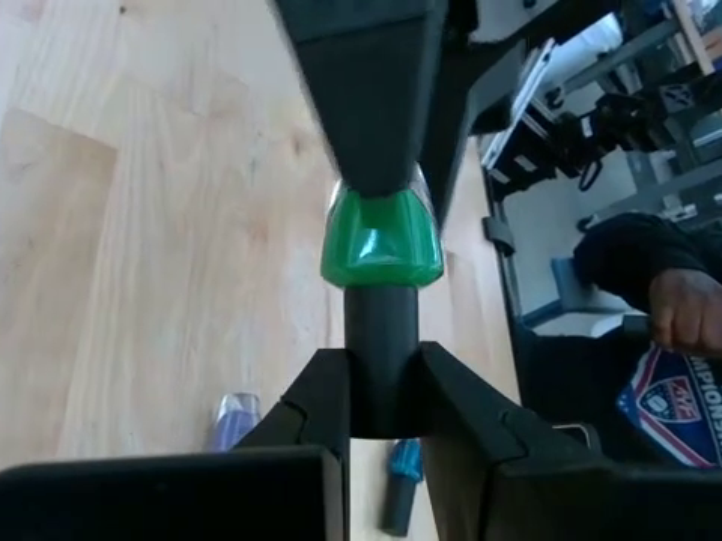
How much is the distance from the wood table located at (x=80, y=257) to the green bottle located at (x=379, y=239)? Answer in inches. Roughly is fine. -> roughly 7 inches
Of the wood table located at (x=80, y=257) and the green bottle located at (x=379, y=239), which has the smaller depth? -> the green bottle
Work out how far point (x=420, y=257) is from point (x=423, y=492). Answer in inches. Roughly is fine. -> roughly 10 inches
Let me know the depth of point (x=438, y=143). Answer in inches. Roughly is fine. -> roughly 5 inches
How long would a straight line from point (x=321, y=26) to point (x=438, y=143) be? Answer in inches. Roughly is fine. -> roughly 2 inches
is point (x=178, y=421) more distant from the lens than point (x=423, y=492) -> no
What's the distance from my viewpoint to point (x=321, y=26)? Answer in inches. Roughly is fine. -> roughly 4 inches
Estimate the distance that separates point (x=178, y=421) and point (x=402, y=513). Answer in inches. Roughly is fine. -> roughly 6 inches
